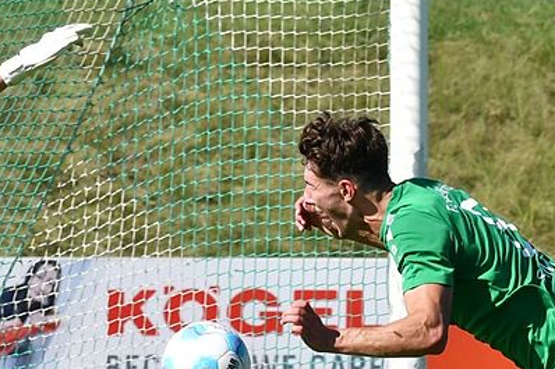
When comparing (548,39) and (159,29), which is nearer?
(159,29)

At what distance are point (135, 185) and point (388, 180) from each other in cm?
1449

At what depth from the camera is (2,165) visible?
959 inches

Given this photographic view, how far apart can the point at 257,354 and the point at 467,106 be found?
707 inches

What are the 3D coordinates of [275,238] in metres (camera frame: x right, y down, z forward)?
(-0.01, 0.39, 23.87)

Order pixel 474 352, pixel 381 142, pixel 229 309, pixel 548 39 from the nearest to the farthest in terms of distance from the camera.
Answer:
pixel 381 142 → pixel 229 309 → pixel 474 352 → pixel 548 39

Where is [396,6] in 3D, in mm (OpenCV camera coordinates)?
(580, -868, 16367)

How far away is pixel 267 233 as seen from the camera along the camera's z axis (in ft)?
75.4

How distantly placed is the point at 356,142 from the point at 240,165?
479 inches

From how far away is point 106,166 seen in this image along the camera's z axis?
23158 millimetres

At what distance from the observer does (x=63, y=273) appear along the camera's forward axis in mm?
22745

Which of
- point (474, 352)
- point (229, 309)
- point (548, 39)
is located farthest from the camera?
point (548, 39)

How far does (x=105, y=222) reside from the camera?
86.7 feet

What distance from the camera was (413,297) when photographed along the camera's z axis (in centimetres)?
1020

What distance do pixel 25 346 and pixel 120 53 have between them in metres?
6.49

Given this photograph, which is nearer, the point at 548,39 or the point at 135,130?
the point at 135,130

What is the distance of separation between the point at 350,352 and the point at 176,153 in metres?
15.2

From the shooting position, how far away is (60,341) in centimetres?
2257

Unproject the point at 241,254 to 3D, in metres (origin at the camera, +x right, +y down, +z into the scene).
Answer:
(-0.23, 0.46, 22.17)

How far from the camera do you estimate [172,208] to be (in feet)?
83.8

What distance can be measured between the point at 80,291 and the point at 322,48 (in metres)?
2.50

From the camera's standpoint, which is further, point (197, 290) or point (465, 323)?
point (197, 290)

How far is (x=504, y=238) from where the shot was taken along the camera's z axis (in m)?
10.8
